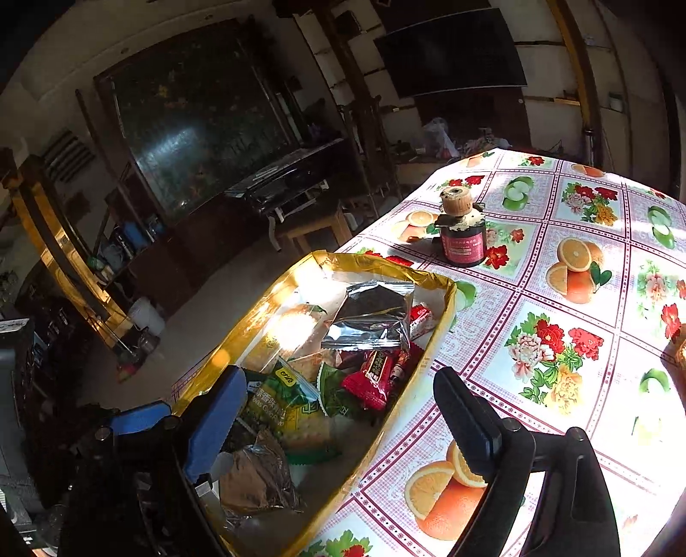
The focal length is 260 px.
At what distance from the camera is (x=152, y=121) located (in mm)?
1809

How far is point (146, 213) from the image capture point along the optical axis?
82.46 inches

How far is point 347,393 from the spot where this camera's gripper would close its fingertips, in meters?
0.075

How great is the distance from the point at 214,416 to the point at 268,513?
0.156 metres

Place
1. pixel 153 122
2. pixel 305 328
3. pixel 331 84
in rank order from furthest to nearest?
pixel 331 84
pixel 153 122
pixel 305 328

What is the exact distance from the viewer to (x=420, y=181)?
2127mm

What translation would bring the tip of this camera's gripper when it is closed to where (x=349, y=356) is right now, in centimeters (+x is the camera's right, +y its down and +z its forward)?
(0.8, 1.4, 8.9)

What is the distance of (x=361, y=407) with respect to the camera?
19.0 cm

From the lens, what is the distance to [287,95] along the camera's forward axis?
260.0 cm

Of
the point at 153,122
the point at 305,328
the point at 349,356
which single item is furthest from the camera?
the point at 153,122

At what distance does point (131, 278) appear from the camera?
7.262 feet

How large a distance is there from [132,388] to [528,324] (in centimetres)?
267.2

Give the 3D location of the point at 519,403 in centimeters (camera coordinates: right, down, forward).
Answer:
(14.0, 8.3, 15.6)

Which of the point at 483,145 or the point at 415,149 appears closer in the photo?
the point at 483,145

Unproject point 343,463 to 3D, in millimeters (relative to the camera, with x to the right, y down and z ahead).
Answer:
(4, 130, 175)

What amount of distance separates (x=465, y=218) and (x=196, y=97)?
3273 millimetres

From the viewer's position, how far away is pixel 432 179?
0.484 m

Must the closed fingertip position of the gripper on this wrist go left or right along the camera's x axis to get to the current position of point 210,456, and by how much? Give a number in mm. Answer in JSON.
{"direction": "left", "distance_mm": 45}

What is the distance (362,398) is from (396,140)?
2.885 meters

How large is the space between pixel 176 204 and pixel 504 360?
9.930 ft

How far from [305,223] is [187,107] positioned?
91.25 inches

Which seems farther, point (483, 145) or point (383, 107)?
point (383, 107)

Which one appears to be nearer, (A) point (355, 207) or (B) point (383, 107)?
(A) point (355, 207)

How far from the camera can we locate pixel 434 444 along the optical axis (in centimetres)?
16.5

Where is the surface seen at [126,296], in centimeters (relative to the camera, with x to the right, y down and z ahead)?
(-240.2, 0.8, 226.6)

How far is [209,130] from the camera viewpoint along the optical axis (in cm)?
228.2

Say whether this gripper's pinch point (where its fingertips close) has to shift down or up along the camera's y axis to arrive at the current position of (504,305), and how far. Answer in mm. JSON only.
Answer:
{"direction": "up", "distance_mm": 27}
